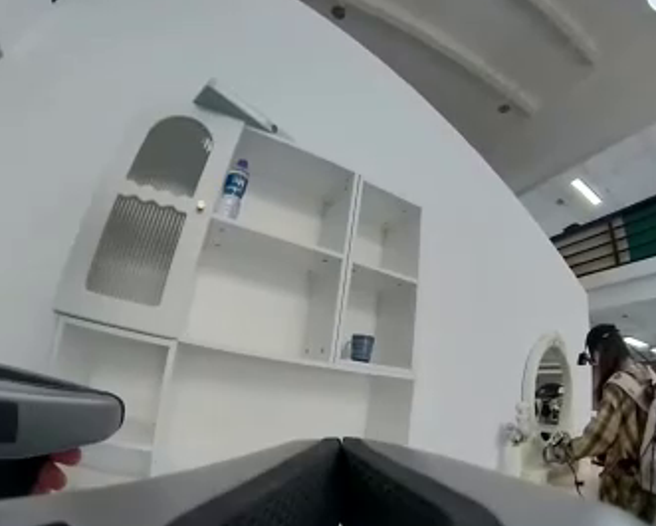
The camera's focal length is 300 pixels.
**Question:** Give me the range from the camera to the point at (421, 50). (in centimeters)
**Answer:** Approximately 398 cm.

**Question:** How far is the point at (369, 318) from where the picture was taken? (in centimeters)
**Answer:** About 113 cm.

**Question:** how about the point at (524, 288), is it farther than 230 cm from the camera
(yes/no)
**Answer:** no

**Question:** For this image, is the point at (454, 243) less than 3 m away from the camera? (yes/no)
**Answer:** yes

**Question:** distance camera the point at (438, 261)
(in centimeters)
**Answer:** Maybe 133 cm.

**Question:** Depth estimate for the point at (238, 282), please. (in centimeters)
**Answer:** Roughly 98 cm from the viewpoint.

